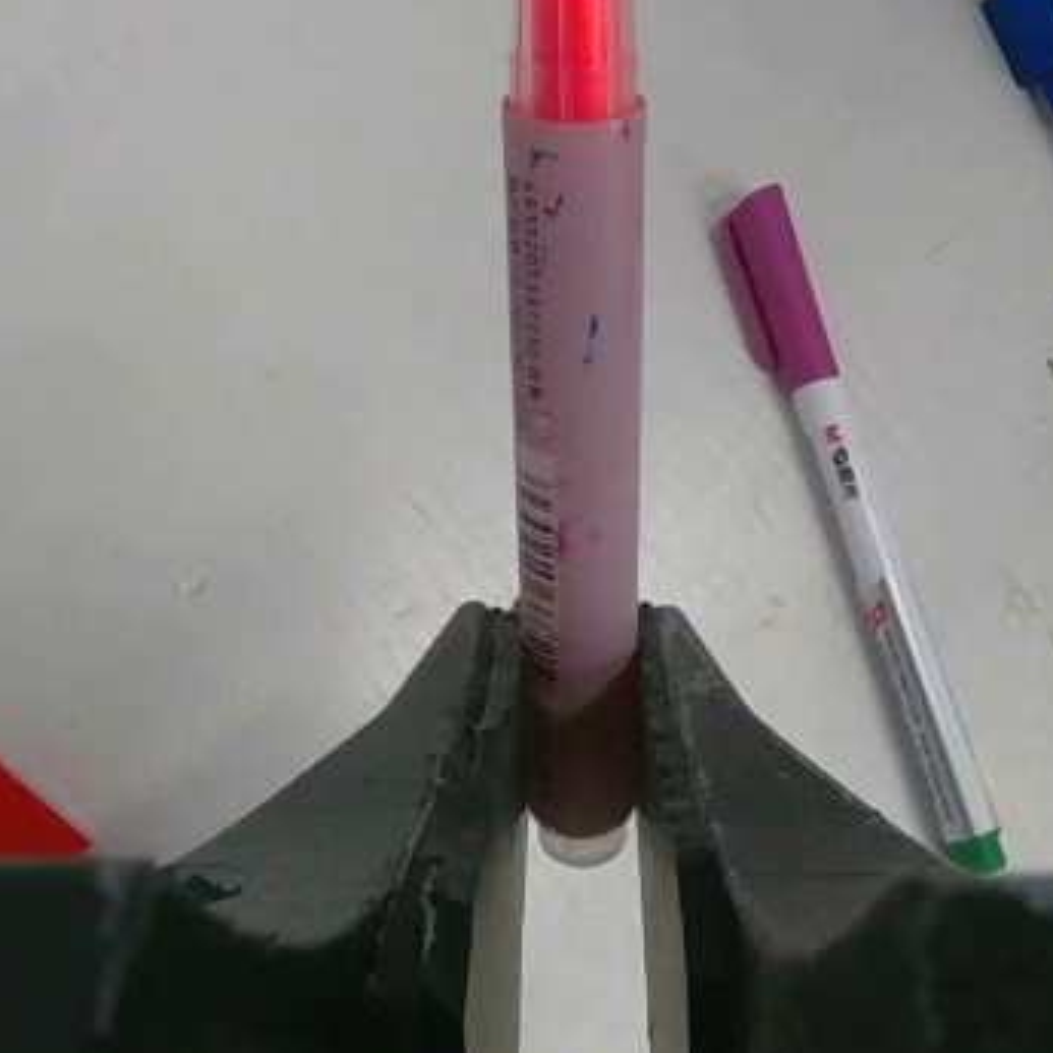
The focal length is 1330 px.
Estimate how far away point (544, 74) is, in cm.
9.1
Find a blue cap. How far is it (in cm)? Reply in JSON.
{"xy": [1027, 10], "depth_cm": 29.4}
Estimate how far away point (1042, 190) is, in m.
0.296
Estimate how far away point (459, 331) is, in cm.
24.9
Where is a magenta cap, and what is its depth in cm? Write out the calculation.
Pixel: (758, 239)
Edge pixels: (743, 199), (801, 386)
Apparent span = √((801 − 743)² + (386 − 199)²) = 196 px
Real span ≈ 3.9 cm
Depth = focal length × real span ÷ apparent span = 1330 × 3.9 ÷ 196 = 26.5 cm
